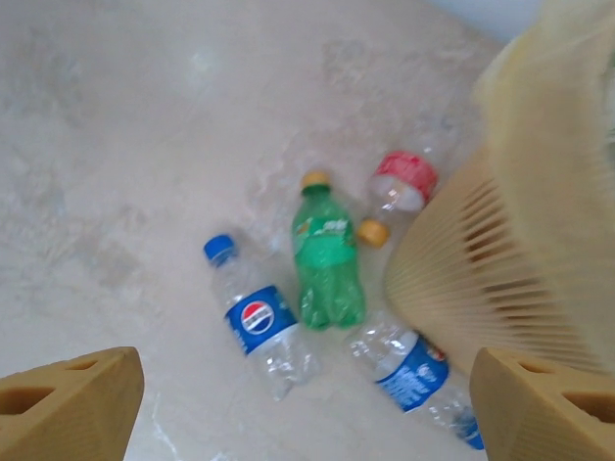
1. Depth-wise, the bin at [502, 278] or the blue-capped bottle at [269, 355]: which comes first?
The bin.
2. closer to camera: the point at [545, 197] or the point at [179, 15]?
The point at [545, 197].
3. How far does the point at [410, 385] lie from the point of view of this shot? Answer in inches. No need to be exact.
13 in.
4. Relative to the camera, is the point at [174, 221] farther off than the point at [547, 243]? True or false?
True.
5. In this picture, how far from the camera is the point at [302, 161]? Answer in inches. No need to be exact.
17 in.
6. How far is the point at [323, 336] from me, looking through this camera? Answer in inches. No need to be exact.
15 in.
